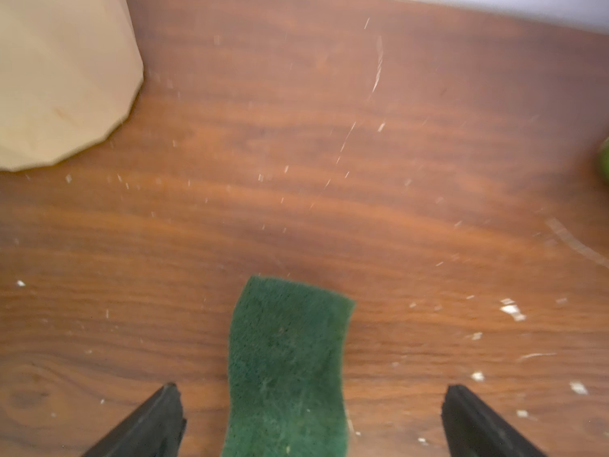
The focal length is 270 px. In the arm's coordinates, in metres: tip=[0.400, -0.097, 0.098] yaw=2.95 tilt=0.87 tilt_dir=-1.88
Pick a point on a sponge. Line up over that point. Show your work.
Sponge: at (287, 366)
Where the gripper would land: (295, 376)
Offset right in the image ≈ -0.004 m
Offset up in the image ≈ 0.005 m
Image right, in the arm's axes = (cos(yaw), sin(yaw)) = (cos(2.95), sin(2.95)) = (-0.982, 0.190)
Image up, in the arm's axes = (-sin(yaw), cos(yaw)) = (-0.190, -0.982)
Move = offset right × image right + offset up × image up = -0.004 × (-0.982, 0.190) + 0.005 × (-0.190, -0.982) = (0.003, -0.006) m
Goal = tip + move = (0.400, -0.097) + (0.003, -0.006) = (0.403, -0.103) m
Length of the move = √(0.003² + (-0.006)²) = 0.007 m
Lined up already (within 0.02 m)? 0.007 < 0.02, so yes
